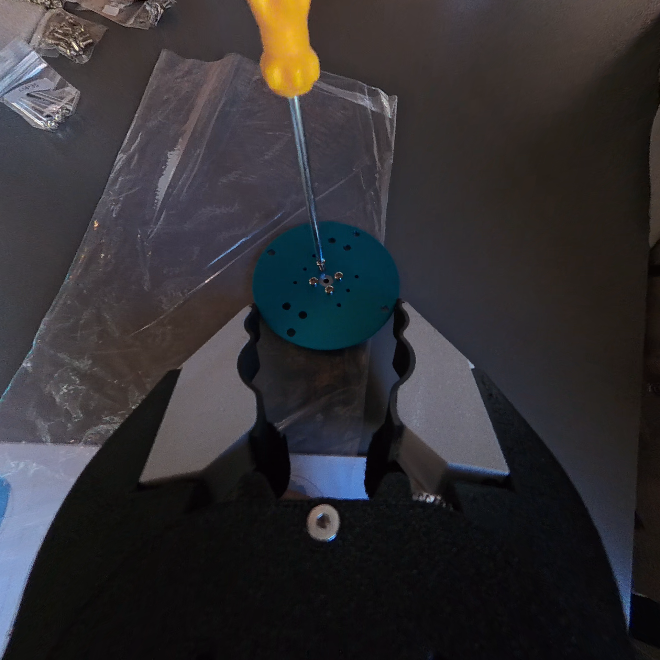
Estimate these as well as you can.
measured depth of the point at (418, 136) (inches) = 7.2
the teal round disc @ (314, 321)-to-dark tabletop @ (518, 214) depth gap (inches) = 1.1
range to the screwdriver @ (287, 53) (inches) = 2.9
